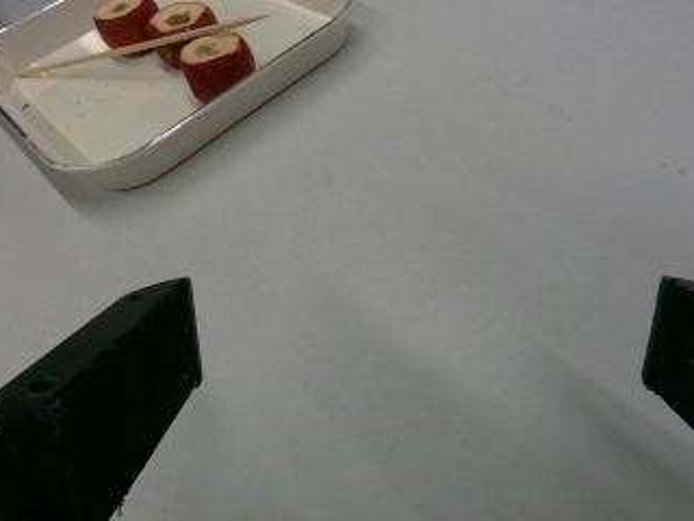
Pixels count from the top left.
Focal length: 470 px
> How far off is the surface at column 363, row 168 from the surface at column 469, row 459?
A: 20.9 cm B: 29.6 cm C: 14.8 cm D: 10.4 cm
D: 10.4 cm
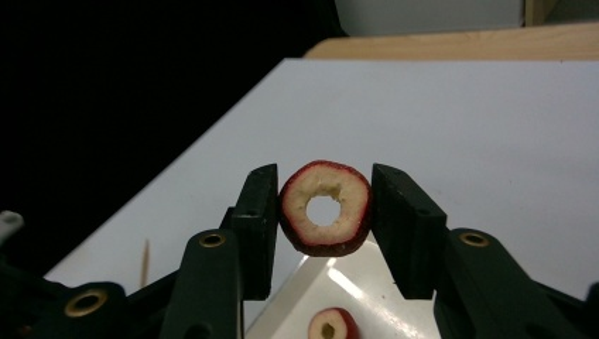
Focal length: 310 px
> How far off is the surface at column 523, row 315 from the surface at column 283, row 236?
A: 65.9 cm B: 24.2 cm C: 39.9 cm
B: 24.2 cm
